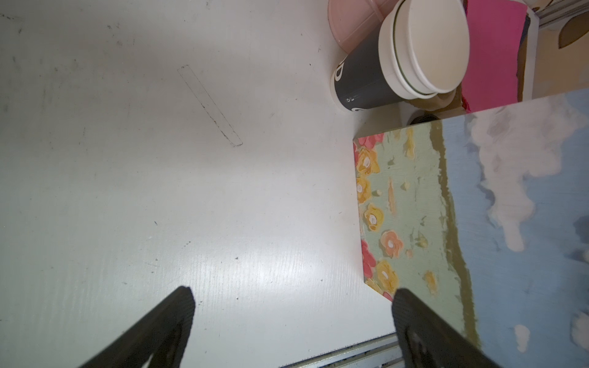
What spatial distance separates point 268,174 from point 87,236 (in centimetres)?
17.5

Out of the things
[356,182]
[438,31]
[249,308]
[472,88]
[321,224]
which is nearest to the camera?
[438,31]

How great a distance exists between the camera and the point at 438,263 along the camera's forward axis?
0.208 meters

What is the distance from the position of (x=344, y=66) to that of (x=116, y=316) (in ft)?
1.120

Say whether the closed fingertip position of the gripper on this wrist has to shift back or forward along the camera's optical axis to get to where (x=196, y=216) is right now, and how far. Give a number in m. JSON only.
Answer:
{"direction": "forward", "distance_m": 0.124}

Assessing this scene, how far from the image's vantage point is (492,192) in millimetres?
162

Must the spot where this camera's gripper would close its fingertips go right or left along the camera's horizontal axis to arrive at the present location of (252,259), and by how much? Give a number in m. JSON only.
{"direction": "left", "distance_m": 0.050}

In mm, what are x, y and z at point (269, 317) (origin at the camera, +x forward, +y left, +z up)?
(257, 31, -156)

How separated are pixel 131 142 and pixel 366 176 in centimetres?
27.2

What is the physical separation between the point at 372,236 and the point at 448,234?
0.354 ft

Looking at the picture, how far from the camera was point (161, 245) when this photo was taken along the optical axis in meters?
0.205

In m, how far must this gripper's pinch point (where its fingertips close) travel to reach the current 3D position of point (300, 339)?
0.233

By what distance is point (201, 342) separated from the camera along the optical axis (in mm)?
225

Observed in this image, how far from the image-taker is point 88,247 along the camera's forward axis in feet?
0.598

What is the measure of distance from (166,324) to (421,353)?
0.097 meters

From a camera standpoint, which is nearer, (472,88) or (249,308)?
(249,308)

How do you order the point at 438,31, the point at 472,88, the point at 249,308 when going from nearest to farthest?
the point at 438,31
the point at 249,308
the point at 472,88

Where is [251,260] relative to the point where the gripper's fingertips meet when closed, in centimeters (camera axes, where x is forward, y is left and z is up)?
(15.1, 5.0, -3.4)

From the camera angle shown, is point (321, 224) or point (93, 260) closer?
point (93, 260)

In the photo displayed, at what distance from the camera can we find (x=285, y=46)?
252mm

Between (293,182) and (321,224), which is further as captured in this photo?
(321,224)

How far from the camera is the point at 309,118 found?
0.271 metres

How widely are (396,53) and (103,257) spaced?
312 millimetres

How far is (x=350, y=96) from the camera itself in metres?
0.252

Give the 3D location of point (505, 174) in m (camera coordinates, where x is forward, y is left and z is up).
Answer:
(0.154, -0.159, 0.007)

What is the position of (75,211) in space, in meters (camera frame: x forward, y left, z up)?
(0.178, 0.189, -0.022)

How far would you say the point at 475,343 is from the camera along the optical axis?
7.34 inches
